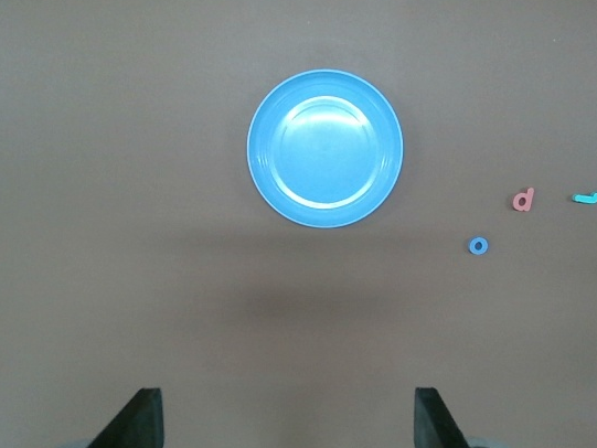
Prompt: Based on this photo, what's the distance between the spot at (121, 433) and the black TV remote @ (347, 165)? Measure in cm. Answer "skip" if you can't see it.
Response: skip

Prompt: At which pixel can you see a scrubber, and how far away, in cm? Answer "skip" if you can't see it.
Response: skip

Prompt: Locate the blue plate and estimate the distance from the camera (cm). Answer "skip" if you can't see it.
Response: (324, 148), 56 cm

